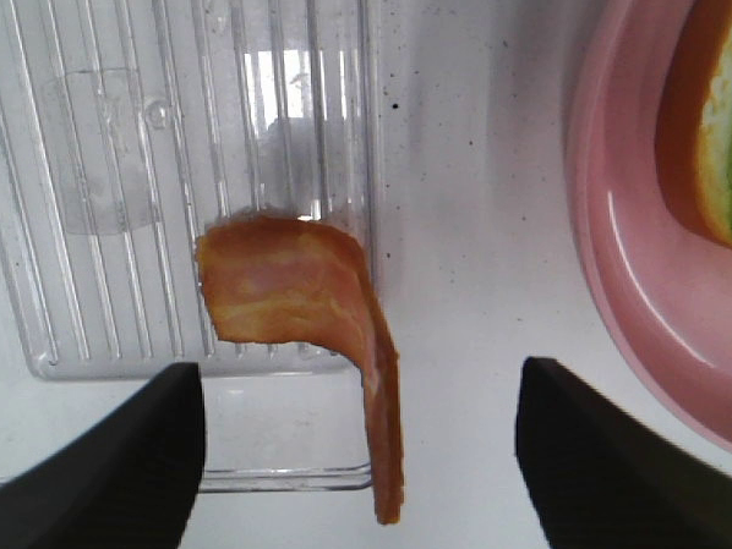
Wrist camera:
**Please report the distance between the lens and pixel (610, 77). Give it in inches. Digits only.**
6.5

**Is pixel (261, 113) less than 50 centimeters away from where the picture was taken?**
yes

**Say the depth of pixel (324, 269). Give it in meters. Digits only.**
0.195

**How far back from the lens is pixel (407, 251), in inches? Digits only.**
8.0

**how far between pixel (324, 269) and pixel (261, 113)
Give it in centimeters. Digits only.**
5.3

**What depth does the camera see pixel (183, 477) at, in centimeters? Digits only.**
10.8

